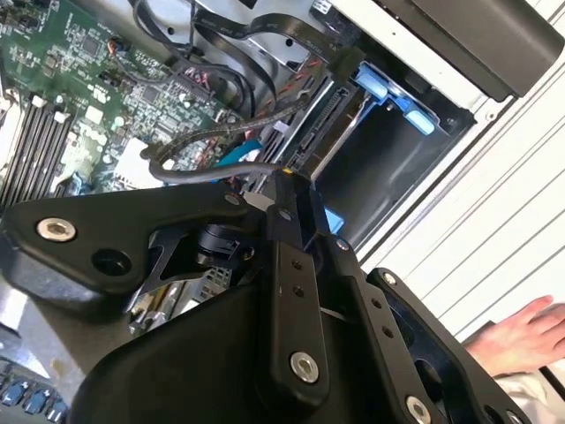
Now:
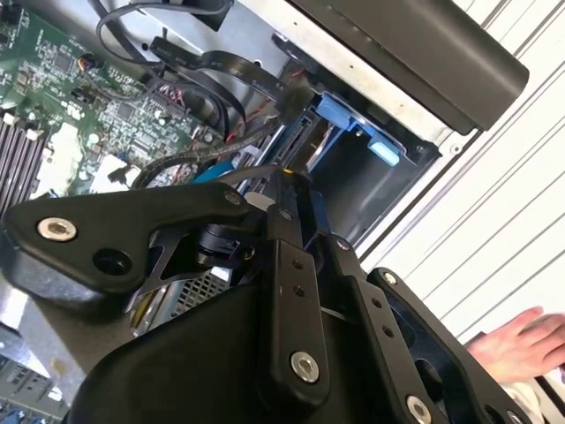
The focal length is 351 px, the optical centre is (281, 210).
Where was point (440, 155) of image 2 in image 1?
[476, 121]
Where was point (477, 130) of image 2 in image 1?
[512, 97]
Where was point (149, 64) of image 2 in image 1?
[178, 45]
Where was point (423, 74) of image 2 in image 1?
[462, 41]
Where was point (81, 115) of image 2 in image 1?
[107, 98]
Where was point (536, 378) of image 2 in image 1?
[540, 369]
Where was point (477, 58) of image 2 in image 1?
[515, 25]
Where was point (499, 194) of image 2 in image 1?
[515, 178]
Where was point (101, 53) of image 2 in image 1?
[128, 36]
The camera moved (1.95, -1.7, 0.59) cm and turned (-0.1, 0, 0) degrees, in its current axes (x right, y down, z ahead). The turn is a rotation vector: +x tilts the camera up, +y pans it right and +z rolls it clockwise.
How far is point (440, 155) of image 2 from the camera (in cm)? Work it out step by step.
Match in image 1: (476, 121)
Lens distortion: small
With the camera's turn undone = (476, 121) rotated by (0.1, 0, 0) degrees = (476, 120)
Shift in x = 476 - 440 = 36 px
Pixels from centre = 476 - 281 = 195 px
Depth = (focal length * move right - pixels from centre * move ahead) / shift = (351 * 1.95 - 195 * 0.59) / 36 = (684.45 - 115.05) / 36 = 569.4 / 36 = 15.8 cm
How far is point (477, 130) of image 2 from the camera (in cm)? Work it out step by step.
Match in image 1: (512, 97)
Lens distortion: small
With the camera's turn undone = (512, 97) rotated by (0.1, 0, 0) degrees = (512, 96)
Shift in x = 512 - 477 = 35 px
Pixels from centre = 512 - 281 = 231 px
Depth = (focal length * move right - pixels from centre * move ahead) / shift = (351 * 1.95 - 231 * 0.59) / 35 = (684.45 - 136.29) / 35 = 548.16 / 35 = 15.7 cm
